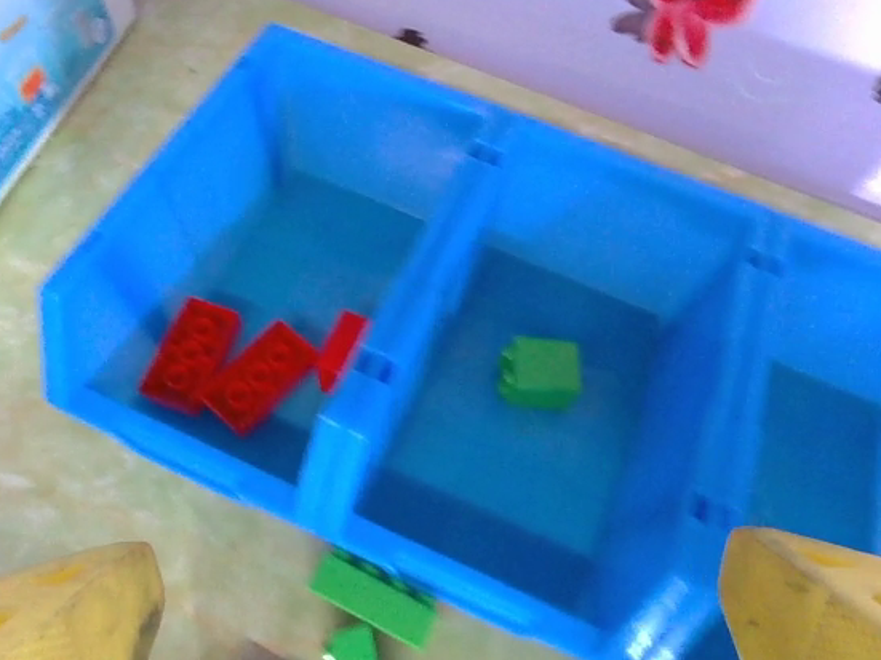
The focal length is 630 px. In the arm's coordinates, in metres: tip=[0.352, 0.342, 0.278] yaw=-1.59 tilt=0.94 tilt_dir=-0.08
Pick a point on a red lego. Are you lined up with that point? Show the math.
Red lego: at (248, 389)
Going straight down, the gripper lands at: (407, 635)
Gap right in the image: about -0.089 m
Gap up in the image: about 0.127 m
Image right, in the arm's axes = (cos(yaw), sin(yaw)) = (cos(-1.59), sin(-1.59)) = (-0.019, -1.000)
Image up, in the arm's axes = (-sin(yaw), cos(yaw)) = (1.000, -0.019)
Move = gap right * image right + gap up * image up = -0.089 * (-0.019, -1.000) + 0.127 * (1.000, -0.019) = (0.129, 0.087) m
New position = tip + move = (0.352, 0.342) + (0.129, 0.087) = (0.481, 0.429) m
Length of the move = sqrt(0.129^2 + 0.087^2) = 0.156 m
Lined up (within 0.02 m)? 0.156 >= 0.02, so no
